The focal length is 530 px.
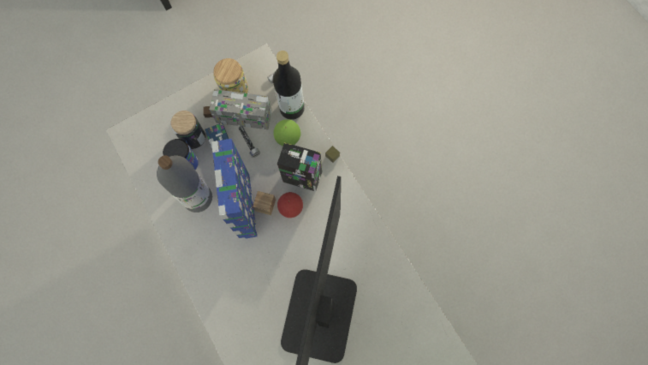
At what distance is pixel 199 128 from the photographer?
4.945 ft

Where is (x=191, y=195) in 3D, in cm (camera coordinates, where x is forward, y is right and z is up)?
(137.1, -34.6, -3.4)

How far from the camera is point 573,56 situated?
2.344 meters

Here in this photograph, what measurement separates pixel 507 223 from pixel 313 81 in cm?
100.5

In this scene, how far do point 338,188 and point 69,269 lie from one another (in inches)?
60.10

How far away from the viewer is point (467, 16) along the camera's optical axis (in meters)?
2.417

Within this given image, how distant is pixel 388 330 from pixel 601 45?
1.727 meters

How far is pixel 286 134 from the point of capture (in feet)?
4.925

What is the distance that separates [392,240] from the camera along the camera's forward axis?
1.475 meters

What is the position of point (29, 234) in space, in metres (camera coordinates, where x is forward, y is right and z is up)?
(2.157, -1.218, -0.214)

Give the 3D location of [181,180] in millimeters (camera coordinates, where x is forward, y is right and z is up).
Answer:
(1280, -348, 5)

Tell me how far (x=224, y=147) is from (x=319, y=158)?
0.263 meters

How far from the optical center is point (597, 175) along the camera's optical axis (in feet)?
7.148

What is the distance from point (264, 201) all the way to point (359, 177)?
2.625 ft

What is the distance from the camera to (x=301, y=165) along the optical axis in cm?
137.4

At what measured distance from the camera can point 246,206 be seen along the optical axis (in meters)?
1.346

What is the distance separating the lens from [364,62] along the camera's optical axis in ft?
7.744

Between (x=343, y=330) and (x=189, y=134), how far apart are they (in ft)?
2.232
